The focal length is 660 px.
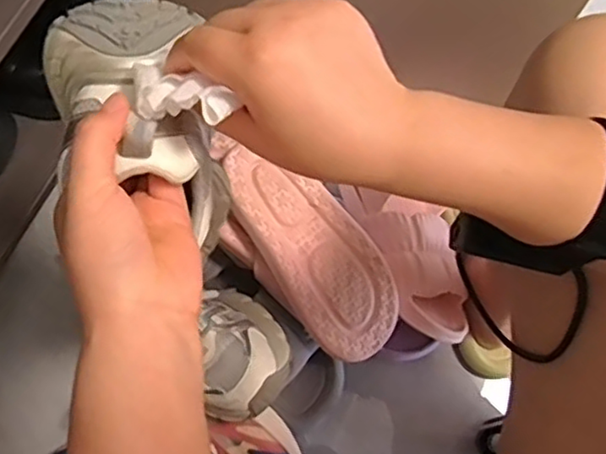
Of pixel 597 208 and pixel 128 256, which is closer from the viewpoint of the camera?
pixel 128 256

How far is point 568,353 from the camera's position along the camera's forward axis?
0.455m

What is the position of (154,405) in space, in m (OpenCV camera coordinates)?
(-0.066, 0.079, 0.289)

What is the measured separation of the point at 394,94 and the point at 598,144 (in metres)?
0.107

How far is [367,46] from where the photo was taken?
12.55 inches

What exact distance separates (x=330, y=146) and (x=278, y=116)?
0.029m

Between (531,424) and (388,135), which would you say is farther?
(531,424)

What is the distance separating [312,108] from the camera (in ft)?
0.978

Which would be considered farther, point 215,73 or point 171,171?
point 171,171

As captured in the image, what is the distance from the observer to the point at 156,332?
11.75 inches

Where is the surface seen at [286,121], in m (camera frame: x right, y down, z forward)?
(-0.007, -0.048, 0.300)

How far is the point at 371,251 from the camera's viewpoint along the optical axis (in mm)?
699

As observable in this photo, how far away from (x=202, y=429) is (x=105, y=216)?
109mm

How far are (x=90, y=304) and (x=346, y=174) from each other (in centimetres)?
13.4

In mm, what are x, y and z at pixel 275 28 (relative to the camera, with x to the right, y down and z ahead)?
(-12, -89, 294)

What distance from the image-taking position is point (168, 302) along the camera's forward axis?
0.308 metres

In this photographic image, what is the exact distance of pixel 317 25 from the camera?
0.302 meters

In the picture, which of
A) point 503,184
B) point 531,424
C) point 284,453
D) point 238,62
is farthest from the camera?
point 284,453

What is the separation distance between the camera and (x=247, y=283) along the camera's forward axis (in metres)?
0.755

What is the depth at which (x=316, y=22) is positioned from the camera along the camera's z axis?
0.303 meters

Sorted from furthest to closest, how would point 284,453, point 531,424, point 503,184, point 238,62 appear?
point 284,453
point 531,424
point 503,184
point 238,62

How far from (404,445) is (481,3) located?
484 mm

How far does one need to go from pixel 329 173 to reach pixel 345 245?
14.80 inches
